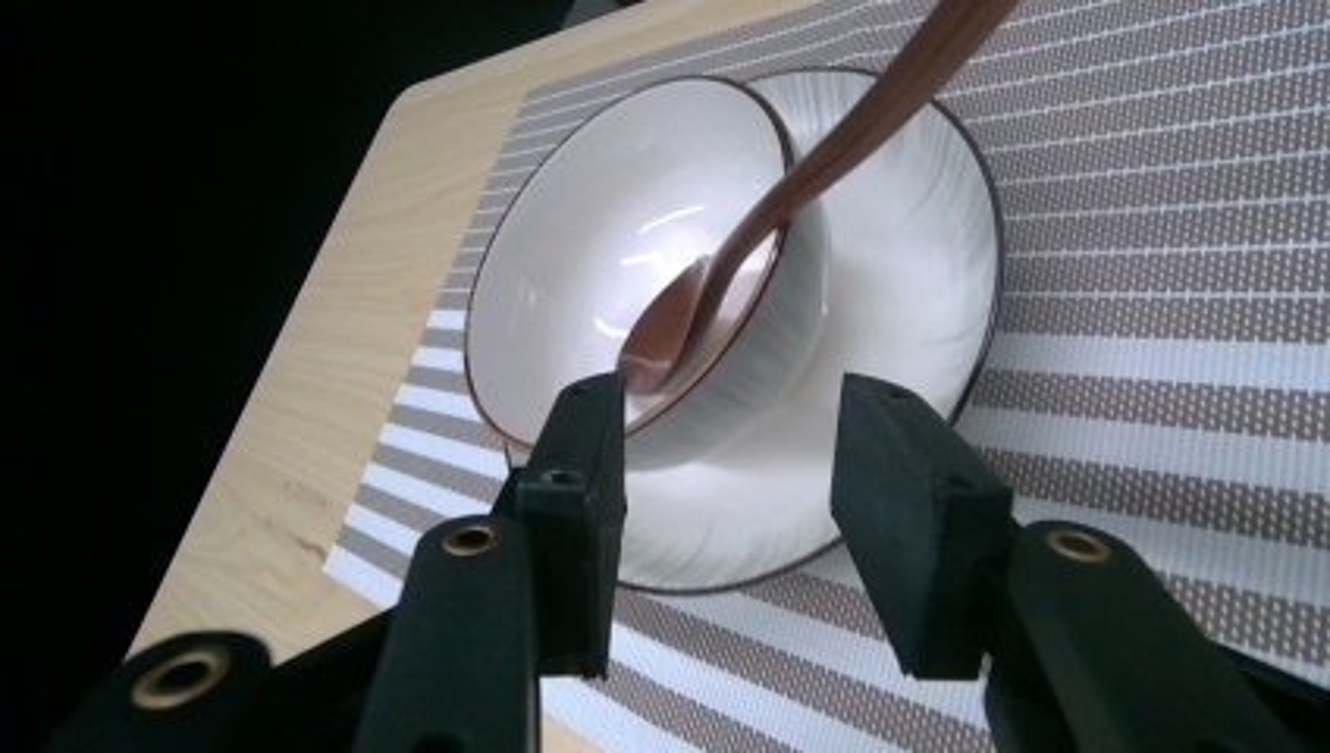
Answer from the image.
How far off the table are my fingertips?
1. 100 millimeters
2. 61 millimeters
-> 1.
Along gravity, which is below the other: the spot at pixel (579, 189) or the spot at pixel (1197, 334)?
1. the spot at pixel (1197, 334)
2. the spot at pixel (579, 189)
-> 1.
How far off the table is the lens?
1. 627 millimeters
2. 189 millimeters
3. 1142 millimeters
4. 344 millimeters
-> 2.
